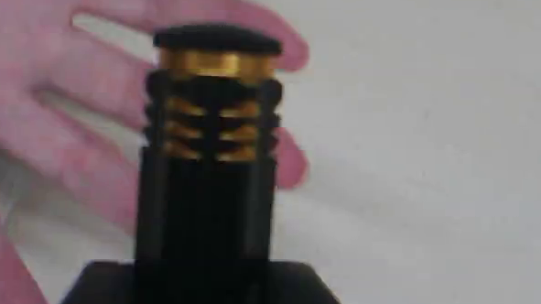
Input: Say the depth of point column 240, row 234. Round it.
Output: approx. 11 cm
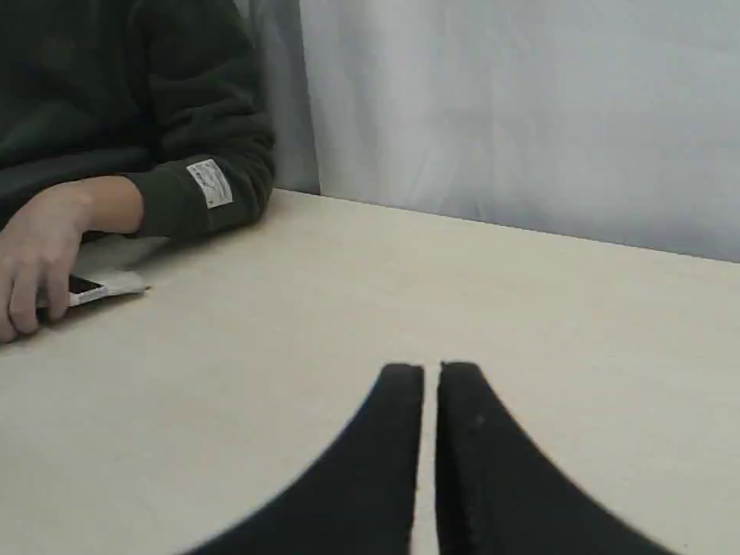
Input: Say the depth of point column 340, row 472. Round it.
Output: approx. 8 cm
